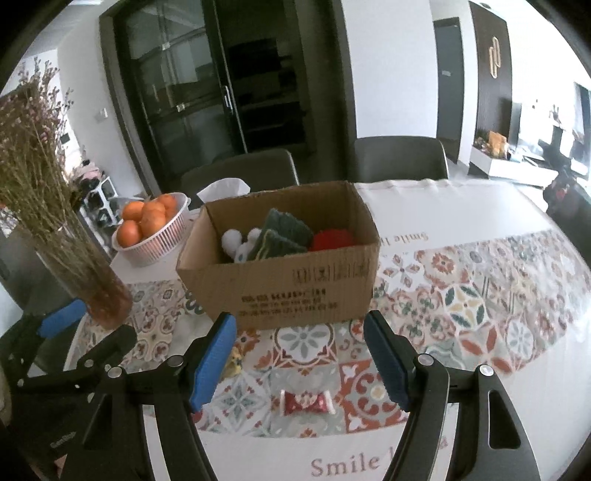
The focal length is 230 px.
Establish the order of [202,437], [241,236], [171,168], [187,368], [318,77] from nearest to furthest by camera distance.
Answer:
[187,368]
[202,437]
[241,236]
[318,77]
[171,168]

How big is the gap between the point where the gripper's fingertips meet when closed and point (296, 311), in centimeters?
17.2

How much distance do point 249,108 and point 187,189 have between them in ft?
3.312

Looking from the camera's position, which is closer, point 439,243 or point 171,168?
point 439,243

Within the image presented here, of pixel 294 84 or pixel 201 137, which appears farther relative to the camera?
pixel 201 137

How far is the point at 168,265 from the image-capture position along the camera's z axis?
482mm

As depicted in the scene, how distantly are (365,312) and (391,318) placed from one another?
0.047 m

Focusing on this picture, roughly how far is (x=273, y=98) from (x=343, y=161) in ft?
2.309

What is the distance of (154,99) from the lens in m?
1.059

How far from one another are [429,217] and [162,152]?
1.722 metres

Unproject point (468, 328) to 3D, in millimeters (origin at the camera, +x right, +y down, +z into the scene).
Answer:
(268, 115, 271)

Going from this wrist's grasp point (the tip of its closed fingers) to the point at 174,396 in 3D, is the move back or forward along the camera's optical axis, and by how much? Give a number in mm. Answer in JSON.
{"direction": "back", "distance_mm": 74}

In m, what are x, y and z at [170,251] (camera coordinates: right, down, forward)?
(-0.327, -0.008, 0.515)

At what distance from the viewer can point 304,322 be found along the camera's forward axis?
0.320 m

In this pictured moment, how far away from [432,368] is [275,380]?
25.9 cm

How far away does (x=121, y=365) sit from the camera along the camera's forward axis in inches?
11.62

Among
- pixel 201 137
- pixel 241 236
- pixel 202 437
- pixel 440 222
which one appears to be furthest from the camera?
pixel 201 137

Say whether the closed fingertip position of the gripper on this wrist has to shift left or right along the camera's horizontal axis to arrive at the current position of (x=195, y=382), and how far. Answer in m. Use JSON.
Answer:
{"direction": "left", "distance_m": 0.038}

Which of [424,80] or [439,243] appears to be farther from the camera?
[424,80]

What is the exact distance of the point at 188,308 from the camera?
0.384m

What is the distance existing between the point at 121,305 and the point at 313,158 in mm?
1561

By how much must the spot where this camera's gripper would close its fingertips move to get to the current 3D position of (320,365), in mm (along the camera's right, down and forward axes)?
(28, 114, 154)

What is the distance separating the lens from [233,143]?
1.357m

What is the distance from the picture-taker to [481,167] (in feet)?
5.899

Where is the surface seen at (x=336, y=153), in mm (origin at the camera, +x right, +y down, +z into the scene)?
(278, -751, 1564)

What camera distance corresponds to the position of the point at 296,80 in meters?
1.189

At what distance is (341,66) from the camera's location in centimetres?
97.0
